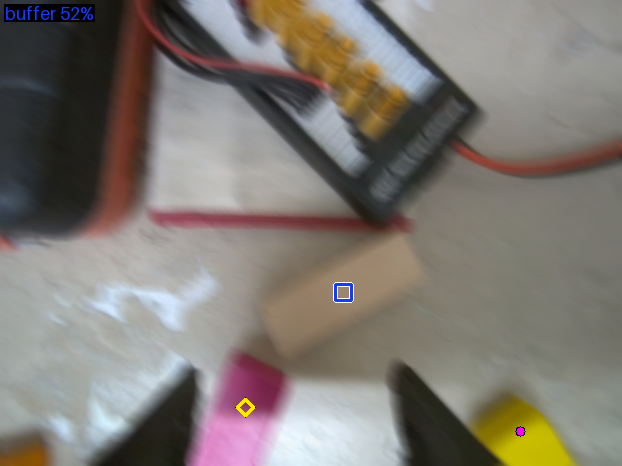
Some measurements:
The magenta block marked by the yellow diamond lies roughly 1.6 inches from the fingertips.
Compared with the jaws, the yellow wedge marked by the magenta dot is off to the right.
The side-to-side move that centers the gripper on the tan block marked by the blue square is 0.9 inches right.
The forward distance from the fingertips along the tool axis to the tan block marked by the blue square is 1.3 inches.
